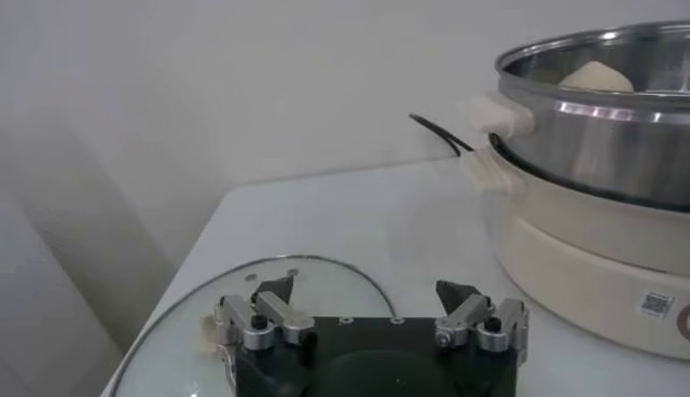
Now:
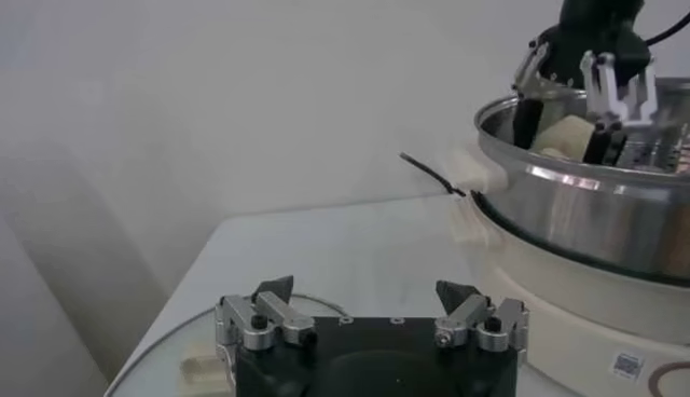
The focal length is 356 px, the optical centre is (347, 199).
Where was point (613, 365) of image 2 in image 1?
[641, 304]
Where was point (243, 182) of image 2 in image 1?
[249, 151]
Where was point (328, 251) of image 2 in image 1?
[339, 216]
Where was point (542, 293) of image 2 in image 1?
[567, 237]
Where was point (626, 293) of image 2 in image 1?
[658, 228]
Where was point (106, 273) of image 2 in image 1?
[113, 248]
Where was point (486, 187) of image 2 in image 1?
[512, 128]
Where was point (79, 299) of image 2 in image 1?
[87, 275]
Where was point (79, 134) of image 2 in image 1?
[79, 104]
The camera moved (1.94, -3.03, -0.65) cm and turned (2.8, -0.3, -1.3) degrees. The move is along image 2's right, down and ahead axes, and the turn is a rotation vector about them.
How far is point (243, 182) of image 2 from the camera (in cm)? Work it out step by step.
In image 1: (249, 151)
Lens distortion: small
Corrected for the turn = (249, 151) rotated by (-2.8, 0.3, 1.3) degrees = (252, 166)
Disparity in y = 166 - 182 = -16 px
Pixels from centre = 166 - 199 = -33 px
Depth = (focal length * move down - pixels from centre * move ahead) / disparity = (356 * (-3.03) - (-33) * (-0.65)) / (-16) = (-1078.68 - 21.45) / (-16) = -1100.13 / (-16) = 68.8 cm
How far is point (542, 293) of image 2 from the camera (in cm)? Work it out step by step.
In image 1: (567, 237)
Lens distortion: small
Corrected for the turn = (567, 237) rotated by (-2.8, 0.3, 1.3) degrees = (570, 260)
Disparity in y = 260 - 293 = -33 px
Pixels from centre = 260 - 199 = 61 px
Depth = (focal length * move down - pixels from centre * move ahead) / disparity = (356 * (-3.03) - 61 * (-0.65)) / (-33) = (-1078.68 - (-39.65)) / (-33) = -1039.03 / (-33) = 31.5 cm
